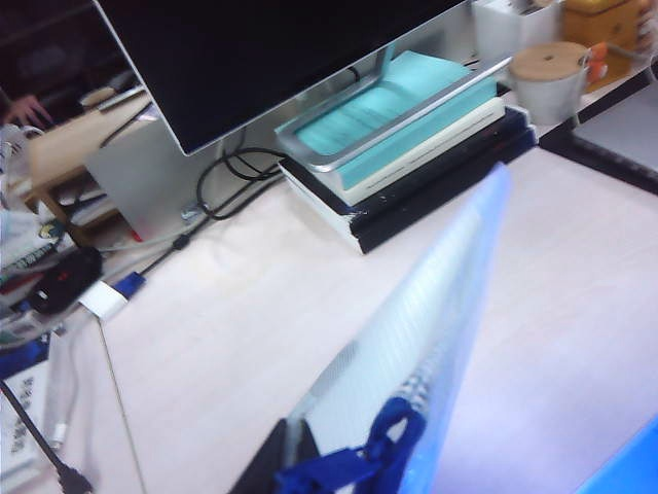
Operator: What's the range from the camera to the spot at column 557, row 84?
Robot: 60.8 cm.
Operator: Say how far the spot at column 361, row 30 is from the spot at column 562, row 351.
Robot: 40.5 cm.
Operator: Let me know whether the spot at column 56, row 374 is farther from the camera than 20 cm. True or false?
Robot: True.
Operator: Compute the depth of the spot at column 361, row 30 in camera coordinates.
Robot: 54.3 cm.
